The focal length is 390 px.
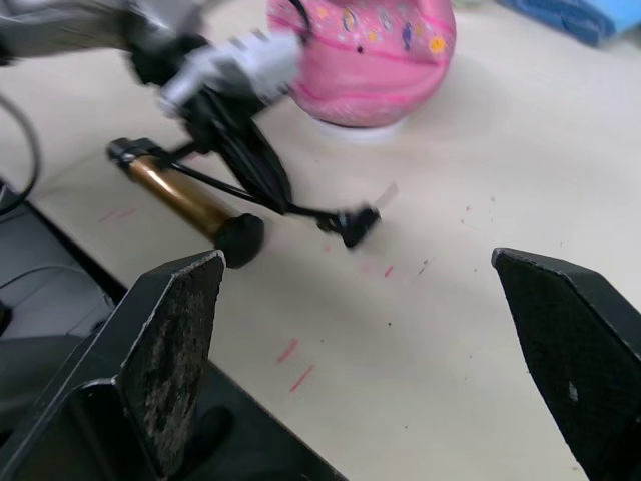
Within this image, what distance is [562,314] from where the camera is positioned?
74 mm

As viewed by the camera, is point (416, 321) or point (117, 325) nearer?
point (117, 325)

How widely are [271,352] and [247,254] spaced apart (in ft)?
0.256

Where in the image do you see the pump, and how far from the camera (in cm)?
(179,193), 32.9 cm

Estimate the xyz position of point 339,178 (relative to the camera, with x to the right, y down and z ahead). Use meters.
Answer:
(0.017, -0.056, 0.370)

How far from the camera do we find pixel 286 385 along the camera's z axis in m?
0.261

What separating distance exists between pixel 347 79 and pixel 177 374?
13.85 inches

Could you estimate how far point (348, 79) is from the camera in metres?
0.371

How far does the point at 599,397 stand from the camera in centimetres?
6.5

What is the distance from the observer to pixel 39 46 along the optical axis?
0.846 ft

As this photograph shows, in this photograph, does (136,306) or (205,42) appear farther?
(205,42)

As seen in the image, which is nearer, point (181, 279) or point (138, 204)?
point (181, 279)

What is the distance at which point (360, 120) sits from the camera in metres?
0.373

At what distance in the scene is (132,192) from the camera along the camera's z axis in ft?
1.222

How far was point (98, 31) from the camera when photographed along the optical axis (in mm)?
266

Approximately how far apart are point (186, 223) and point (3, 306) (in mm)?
1035

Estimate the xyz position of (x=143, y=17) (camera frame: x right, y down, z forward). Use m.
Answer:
(-0.121, -0.150, 0.263)

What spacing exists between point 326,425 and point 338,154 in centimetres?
24.9
